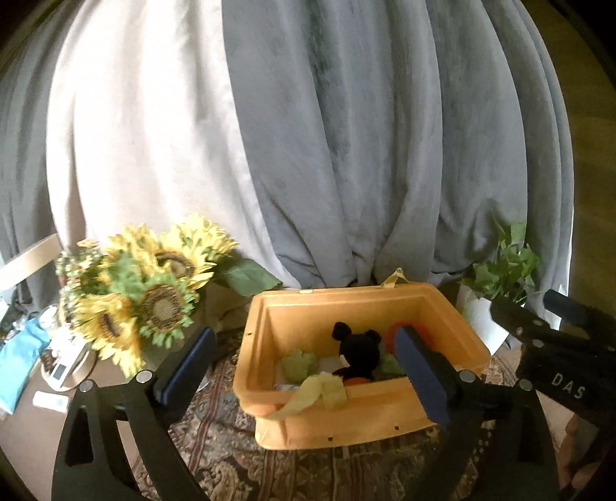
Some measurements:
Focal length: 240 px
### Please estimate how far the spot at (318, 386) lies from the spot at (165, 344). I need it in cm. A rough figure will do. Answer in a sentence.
The Euclidean distance from the spot at (318, 386) to the spot at (165, 344) measures 15 centimeters.

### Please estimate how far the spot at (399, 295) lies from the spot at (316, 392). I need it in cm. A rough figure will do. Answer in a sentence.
The Euclidean distance from the spot at (399, 295) to the spot at (316, 392) measures 23 centimeters.

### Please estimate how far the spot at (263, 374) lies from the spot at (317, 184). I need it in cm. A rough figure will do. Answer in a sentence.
The Euclidean distance from the spot at (263, 374) to the spot at (317, 184) measures 27 centimeters.

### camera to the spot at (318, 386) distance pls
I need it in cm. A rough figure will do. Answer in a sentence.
The spot at (318, 386) is at a depth of 19 centimeters.

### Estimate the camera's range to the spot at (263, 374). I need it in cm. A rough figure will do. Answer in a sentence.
Measured from the camera, the spot at (263, 374) is 26 centimeters away.

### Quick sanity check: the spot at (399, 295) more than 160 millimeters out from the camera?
Yes.

